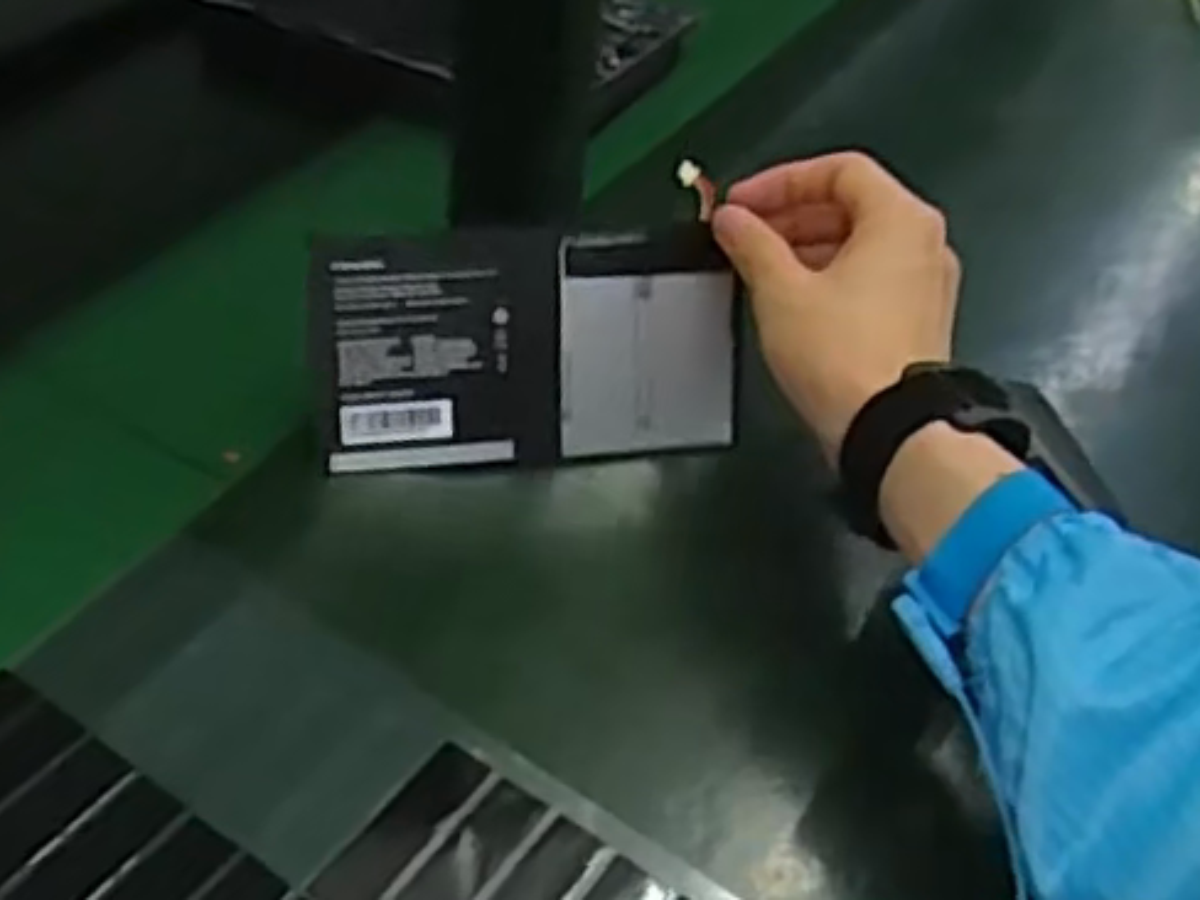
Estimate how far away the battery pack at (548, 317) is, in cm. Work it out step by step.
Endpoints: (308, 314), (737, 314)
Actual span ≈ 16.7 cm
Span in the image = 737 - 308 = 429 px
Focal length ≈ 1420 px
Depth = focal length × actual span / span in the image = 1420 × 16.7 / 429 = 55.3 cm
